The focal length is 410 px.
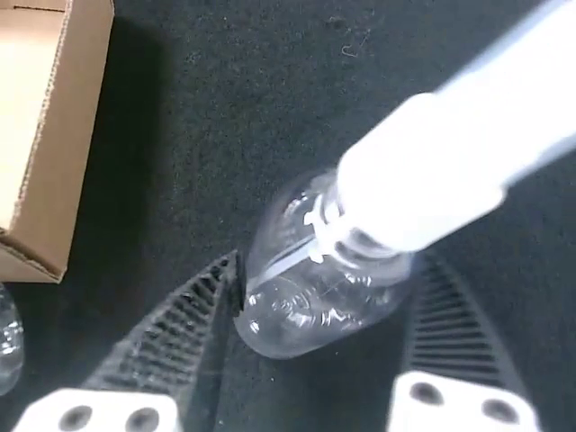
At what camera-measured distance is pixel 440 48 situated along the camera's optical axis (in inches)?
9.28

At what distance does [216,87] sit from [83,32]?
6.3cm

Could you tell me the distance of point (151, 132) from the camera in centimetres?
19.5

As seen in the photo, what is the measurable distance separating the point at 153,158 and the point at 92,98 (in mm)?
39

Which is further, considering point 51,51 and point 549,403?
point 51,51

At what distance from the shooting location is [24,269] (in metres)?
0.14

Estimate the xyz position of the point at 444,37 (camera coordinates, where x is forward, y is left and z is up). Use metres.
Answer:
(0.239, -0.094, 0.101)

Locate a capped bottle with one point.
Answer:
[315,306]

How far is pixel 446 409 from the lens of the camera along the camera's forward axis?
73 millimetres

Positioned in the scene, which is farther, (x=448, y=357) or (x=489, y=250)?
(x=489, y=250)

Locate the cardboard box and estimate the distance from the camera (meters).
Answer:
[40,117], 0.136 meters

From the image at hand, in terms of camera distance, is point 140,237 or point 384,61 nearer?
point 140,237

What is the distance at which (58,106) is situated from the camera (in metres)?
0.15

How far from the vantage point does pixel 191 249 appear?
17.6cm

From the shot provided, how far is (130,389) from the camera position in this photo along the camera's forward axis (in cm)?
8.1

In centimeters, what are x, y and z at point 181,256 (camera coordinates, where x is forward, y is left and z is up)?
(17.4, 4.3, -2.0)

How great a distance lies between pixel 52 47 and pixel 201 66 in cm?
7.3

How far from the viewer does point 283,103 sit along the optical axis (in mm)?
210

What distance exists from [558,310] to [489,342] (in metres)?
0.12
